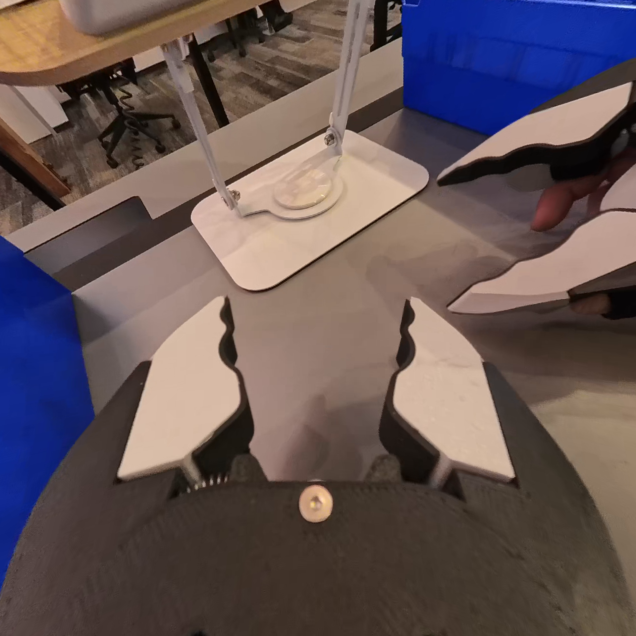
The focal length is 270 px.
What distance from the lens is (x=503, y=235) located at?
22.2 centimetres

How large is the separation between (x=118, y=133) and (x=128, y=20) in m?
2.750

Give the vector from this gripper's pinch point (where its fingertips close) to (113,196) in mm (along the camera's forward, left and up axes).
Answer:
(217, 275, 154)

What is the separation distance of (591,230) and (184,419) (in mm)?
181

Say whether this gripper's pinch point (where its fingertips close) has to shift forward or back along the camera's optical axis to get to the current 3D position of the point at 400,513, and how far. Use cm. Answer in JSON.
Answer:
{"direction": "back", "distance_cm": 9.5}

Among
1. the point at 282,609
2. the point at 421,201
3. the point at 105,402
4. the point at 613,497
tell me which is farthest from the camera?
the point at 421,201

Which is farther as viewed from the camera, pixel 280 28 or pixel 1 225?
pixel 280 28

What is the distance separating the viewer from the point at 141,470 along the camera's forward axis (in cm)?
5.8

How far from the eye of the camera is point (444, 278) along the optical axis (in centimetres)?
21.1

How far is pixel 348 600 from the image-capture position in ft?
0.127

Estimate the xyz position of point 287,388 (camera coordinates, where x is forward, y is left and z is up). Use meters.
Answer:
(0.187, 0.022, -0.049)

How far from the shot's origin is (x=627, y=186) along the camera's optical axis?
0.395ft

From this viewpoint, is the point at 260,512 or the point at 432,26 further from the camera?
the point at 432,26

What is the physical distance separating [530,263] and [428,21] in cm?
29.7

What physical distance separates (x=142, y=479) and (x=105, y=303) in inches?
10.50

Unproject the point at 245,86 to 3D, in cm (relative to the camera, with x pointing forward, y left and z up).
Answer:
(250.5, 68.0, 216.9)

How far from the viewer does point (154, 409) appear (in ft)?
0.231

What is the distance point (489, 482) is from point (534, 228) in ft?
0.654

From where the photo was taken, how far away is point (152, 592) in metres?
0.039

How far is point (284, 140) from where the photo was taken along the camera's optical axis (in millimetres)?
360

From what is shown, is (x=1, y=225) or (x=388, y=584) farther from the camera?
(x=1, y=225)

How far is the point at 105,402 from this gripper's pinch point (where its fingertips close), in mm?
188

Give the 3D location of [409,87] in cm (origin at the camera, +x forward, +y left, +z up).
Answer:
(32.9, -11.2, 28.4)

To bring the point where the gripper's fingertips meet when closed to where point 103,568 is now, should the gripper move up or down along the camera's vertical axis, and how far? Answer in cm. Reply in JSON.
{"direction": "down", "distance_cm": 4.9}

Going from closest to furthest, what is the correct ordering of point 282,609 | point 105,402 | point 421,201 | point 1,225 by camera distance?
point 282,609 → point 105,402 → point 421,201 → point 1,225

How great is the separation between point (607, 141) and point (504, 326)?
0.108 meters

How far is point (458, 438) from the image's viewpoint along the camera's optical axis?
0.064 meters
